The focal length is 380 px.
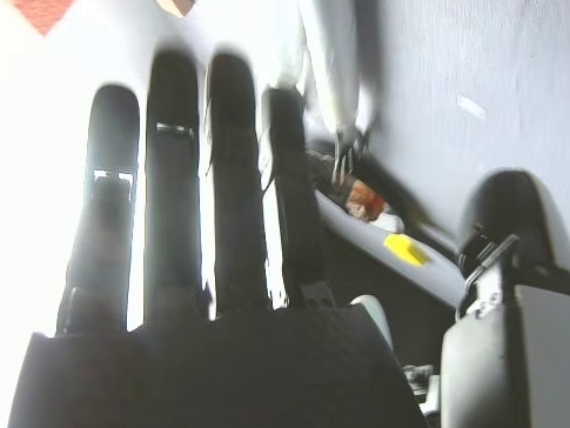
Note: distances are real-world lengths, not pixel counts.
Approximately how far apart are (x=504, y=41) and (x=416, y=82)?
2.48 inches

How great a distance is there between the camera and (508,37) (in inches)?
5.85

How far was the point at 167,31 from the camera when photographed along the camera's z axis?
401 millimetres

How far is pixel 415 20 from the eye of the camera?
174 millimetres

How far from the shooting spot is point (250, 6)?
10.39 inches

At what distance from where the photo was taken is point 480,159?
0.229m

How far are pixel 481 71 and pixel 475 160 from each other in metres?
0.075

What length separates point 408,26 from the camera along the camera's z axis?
0.181 metres

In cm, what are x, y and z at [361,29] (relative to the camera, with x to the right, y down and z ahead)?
(4.1, -9.7, 20.6)

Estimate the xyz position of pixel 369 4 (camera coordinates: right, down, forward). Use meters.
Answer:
(0.041, -0.100, 0.187)

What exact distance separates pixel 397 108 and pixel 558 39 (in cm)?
11.4

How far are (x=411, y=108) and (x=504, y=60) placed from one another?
0.078m

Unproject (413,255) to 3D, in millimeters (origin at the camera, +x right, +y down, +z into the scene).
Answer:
(179, 58, 512)

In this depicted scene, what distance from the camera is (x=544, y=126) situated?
172 mm

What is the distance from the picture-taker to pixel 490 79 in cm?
17.2

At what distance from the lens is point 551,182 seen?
0.658ft

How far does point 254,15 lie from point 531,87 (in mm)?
187
